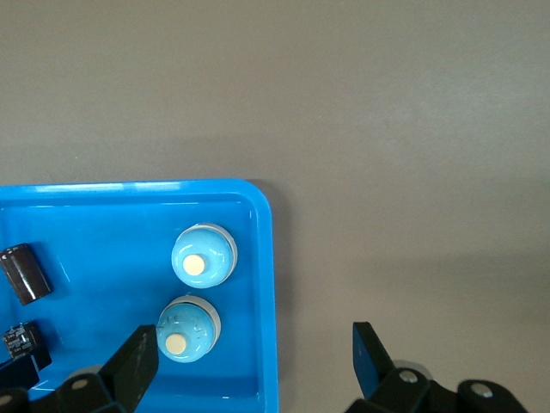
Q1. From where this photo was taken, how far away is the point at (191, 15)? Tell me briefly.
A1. Somewhere near 32.1 cm.

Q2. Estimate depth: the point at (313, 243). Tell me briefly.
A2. That's 33.3 cm.

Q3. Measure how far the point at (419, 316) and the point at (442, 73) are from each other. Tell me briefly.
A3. It's about 23.3 cm.

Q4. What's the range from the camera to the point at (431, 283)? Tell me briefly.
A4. Estimated at 32.4 cm.

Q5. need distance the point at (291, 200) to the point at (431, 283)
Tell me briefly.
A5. I get 16.0 cm.

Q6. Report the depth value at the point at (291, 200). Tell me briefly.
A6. 33.0 cm from the camera.

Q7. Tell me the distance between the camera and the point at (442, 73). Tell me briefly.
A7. Looks like 30.2 cm.

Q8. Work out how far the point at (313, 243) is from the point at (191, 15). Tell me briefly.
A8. Around 25.3 cm.

